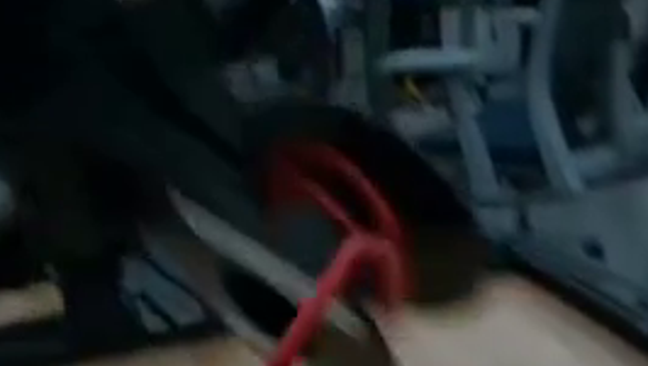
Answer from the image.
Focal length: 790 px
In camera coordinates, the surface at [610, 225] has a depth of 302.9cm.
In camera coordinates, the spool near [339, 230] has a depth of 19.1cm.
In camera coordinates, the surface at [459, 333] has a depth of 64.1cm.
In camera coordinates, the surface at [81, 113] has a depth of 20.1cm.
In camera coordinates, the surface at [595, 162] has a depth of 216.6cm.
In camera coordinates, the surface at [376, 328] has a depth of 16.9cm.
